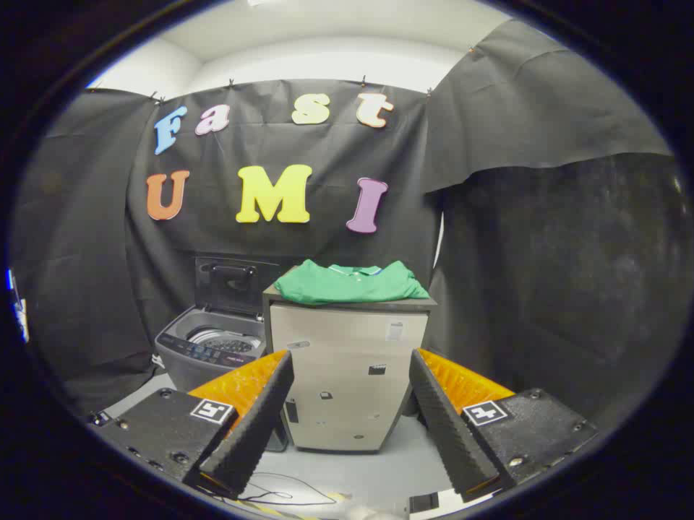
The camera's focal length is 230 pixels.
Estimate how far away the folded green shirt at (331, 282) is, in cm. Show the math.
Actual size ≈ 33.1 cm
Edge pixels: (274, 282), (419, 282)
Apparent size = 419 − 274 = 145 px
Depth = focal length × actual size / apparent size = 230 × 33.1 / 145 = 52.5 cm
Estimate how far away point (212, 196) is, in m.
0.957
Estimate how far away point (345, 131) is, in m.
0.964
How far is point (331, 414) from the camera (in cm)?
55.1
